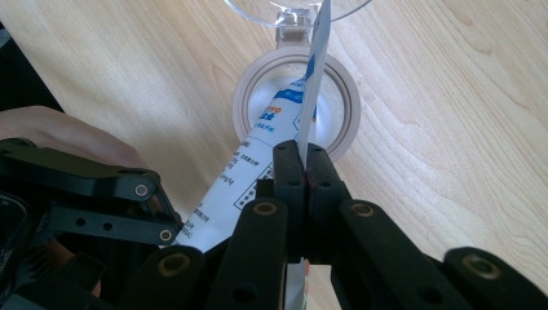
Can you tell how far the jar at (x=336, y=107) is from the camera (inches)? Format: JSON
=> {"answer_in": 6.9}
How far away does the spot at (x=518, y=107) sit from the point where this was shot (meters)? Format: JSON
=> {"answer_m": 0.265}
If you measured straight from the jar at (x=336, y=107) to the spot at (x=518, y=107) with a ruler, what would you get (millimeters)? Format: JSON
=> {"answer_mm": 213}
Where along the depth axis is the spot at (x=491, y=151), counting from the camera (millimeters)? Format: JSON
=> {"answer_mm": 265}
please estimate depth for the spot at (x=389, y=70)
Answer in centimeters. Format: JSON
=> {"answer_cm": 26.3}
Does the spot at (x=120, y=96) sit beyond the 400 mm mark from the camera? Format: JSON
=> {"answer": false}
